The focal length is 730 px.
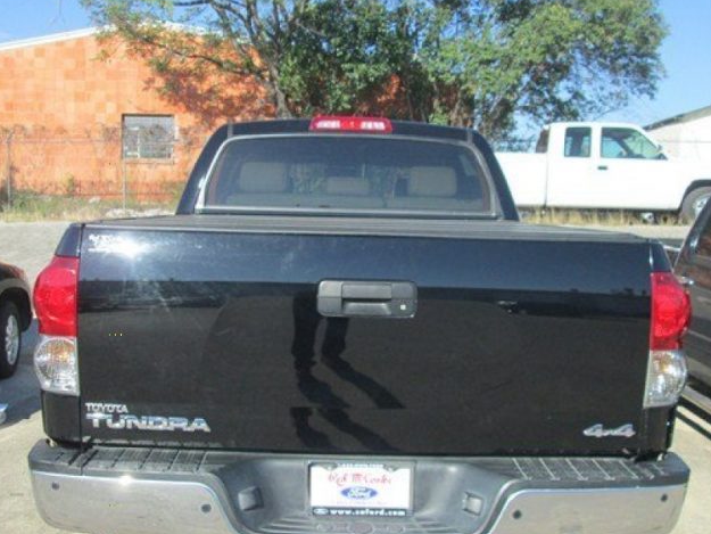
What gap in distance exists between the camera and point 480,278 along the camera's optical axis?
2.41m

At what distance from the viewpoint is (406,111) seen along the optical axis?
21.7 meters

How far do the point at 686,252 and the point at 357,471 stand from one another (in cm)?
442

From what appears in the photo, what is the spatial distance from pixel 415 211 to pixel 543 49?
1631 centimetres

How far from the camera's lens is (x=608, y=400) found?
248 cm

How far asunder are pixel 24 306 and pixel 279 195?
3.91 metres

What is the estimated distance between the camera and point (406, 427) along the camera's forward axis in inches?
96.6

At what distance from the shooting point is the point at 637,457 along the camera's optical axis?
254 centimetres

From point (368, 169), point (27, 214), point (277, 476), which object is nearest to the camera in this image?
point (277, 476)

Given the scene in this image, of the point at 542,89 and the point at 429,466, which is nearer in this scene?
the point at 429,466

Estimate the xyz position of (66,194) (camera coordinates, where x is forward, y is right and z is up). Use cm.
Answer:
(2132, -856, 215)

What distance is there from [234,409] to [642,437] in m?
1.40

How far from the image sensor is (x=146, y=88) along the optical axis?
2238cm

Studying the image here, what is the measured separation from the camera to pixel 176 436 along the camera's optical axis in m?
2.45

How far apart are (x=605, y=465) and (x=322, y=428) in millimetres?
976

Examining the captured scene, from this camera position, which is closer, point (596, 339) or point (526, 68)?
point (596, 339)

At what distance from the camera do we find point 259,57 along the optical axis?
2092cm

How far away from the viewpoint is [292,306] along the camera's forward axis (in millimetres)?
2392

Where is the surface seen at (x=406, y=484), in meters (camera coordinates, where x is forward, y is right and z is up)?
(2.45, 0.17, -0.74)

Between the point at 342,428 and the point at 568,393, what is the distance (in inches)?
30.2

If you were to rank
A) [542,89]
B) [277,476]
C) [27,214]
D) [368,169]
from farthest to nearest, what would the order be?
[542,89] → [27,214] → [368,169] → [277,476]

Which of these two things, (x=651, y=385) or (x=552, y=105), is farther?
(x=552, y=105)

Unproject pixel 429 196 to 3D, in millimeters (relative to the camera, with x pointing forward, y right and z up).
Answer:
(4159, 421, 402)
